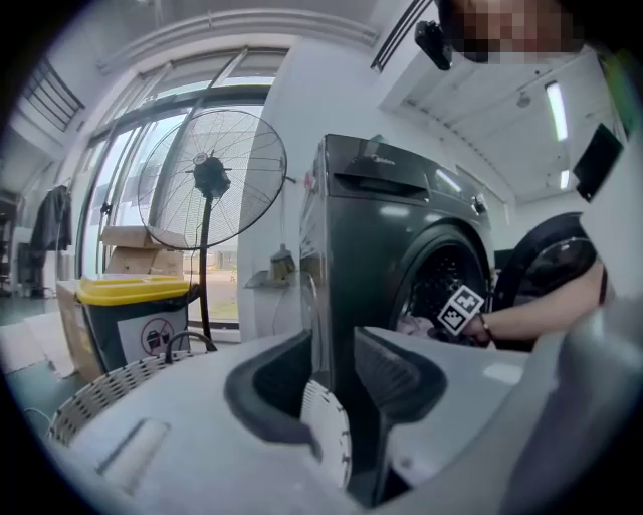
camera proximity the surface at (264, 328) vs the surface at (310, 153): surface at (264, 328)
the surface at (328, 320) distance from lens (centimetres): 20.3
the surface at (259, 301) z distance from camera (centimetres): 68.4
the surface at (311, 138) depth estimate (centimetres): 103.6
range the surface at (328, 320) to the surface at (259, 301) (centimetres): 60.2
the surface at (242, 153) depth (centimetres): 86.7
